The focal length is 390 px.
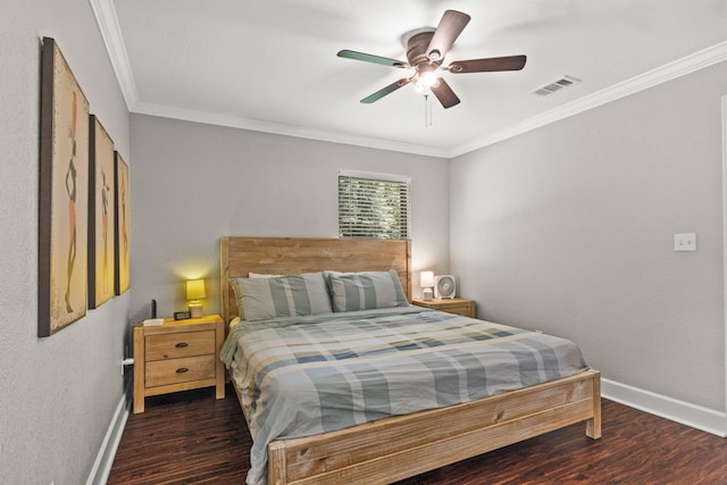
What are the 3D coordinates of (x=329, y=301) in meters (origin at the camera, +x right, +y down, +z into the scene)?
(-0.31, 0.55, 3.60)

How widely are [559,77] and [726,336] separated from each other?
2079 millimetres

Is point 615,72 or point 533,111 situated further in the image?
point 533,111

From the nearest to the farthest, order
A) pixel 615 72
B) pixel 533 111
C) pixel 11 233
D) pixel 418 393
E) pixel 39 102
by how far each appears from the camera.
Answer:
1. pixel 11 233
2. pixel 39 102
3. pixel 418 393
4. pixel 615 72
5. pixel 533 111

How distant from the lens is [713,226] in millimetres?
2564

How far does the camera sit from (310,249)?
13.3 ft

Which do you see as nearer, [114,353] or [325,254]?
[114,353]

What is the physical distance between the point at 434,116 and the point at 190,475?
339 centimetres

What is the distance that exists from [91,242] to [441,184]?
13.1 feet

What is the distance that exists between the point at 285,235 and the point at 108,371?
202cm

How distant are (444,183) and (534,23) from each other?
111 inches

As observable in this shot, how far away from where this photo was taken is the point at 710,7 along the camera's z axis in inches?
82.4

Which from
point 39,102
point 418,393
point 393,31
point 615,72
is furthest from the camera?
point 615,72

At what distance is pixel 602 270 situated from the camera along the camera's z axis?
127 inches

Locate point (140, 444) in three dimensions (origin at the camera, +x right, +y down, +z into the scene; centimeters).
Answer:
(-140, 127, 244)

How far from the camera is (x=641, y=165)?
117 inches

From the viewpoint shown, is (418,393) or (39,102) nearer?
(39,102)

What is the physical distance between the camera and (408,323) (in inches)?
123

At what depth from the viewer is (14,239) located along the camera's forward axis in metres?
1.02

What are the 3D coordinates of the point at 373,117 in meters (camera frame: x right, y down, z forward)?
(0.09, -1.21, 3.76)

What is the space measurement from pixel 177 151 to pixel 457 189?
10.5 ft

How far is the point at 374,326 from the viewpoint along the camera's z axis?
9.78 ft

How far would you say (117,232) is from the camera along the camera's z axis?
8.38 feet
